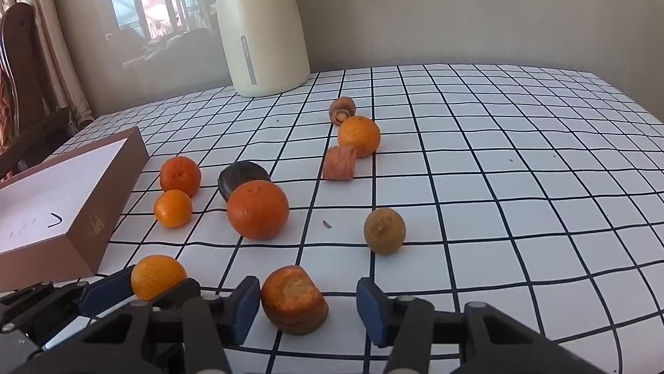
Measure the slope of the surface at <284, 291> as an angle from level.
19°
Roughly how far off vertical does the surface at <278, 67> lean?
1°
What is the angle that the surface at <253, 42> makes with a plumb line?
6°
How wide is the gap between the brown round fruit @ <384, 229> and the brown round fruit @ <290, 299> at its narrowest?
52mm
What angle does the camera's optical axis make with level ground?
34°
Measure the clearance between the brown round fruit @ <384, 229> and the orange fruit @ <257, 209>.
52mm
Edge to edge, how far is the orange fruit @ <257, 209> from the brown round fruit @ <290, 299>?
56mm
